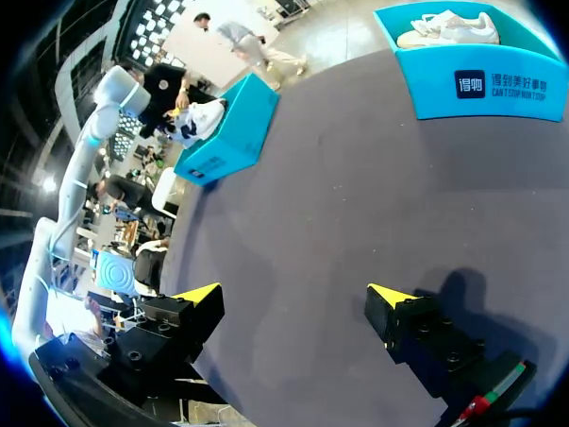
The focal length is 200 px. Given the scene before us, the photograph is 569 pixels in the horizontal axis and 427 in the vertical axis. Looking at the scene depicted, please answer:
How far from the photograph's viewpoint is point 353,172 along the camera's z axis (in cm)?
32.2

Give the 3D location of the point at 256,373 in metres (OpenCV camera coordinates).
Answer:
(-0.062, 0.317, 0.297)

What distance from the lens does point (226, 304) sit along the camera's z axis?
1.371 feet

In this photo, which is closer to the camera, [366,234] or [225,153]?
[366,234]

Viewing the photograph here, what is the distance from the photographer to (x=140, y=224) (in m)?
3.416

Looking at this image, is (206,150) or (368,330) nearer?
(368,330)

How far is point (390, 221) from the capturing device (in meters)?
0.253

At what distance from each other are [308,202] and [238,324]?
0.298 m

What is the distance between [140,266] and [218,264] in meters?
1.331

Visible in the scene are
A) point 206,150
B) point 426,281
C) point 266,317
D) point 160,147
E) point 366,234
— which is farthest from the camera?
point 160,147

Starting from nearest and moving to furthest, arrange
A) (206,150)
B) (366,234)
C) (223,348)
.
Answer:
(366,234), (223,348), (206,150)

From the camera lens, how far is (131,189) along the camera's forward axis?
7.367 ft

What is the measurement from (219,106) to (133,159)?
23.036ft

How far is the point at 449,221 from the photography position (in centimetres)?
19.3

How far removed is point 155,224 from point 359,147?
4.075 meters

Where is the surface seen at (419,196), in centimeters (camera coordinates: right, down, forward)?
(18.9, -2.4, 23.2)

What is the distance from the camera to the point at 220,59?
406.2cm

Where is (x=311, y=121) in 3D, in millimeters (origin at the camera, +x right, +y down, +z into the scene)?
(65, -225, 444)

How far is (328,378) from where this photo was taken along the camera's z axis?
8.54 inches

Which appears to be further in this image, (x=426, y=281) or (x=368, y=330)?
(x=368, y=330)

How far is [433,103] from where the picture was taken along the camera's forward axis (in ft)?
0.758

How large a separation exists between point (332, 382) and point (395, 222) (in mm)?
258

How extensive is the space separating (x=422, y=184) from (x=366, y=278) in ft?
0.517
